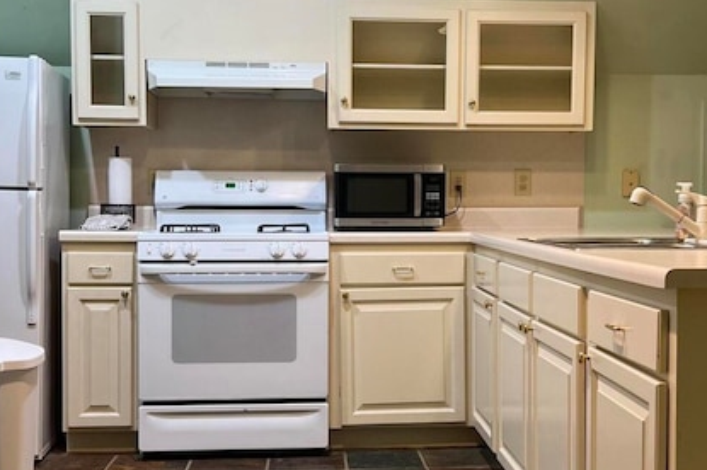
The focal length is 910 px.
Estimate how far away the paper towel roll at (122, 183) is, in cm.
388.9
